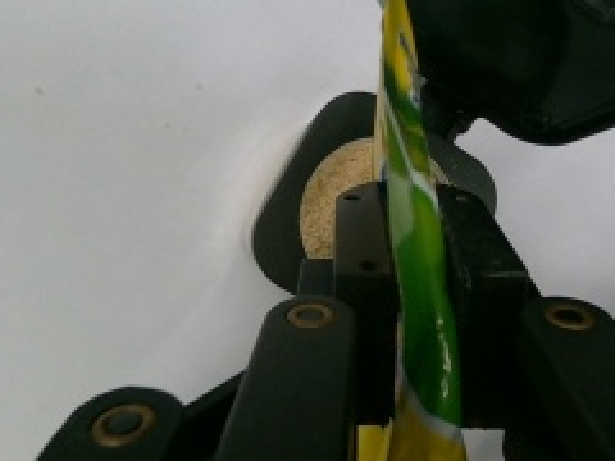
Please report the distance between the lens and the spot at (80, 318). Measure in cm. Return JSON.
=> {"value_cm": 25.5}
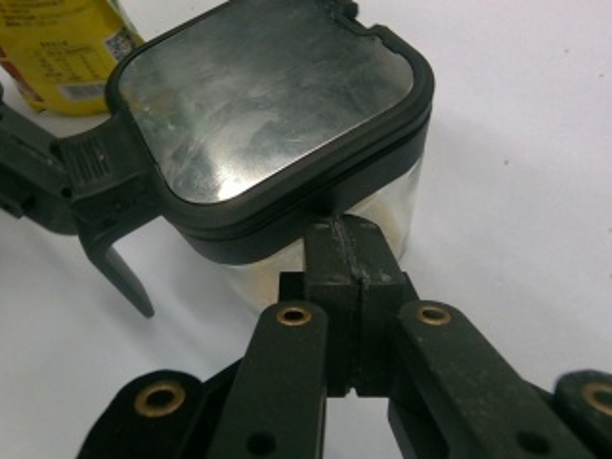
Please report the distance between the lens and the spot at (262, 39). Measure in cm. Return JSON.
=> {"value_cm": 12.3}
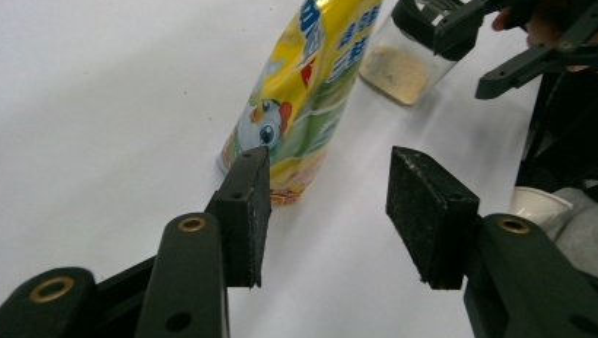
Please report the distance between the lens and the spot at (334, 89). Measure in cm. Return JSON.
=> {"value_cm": 14.3}
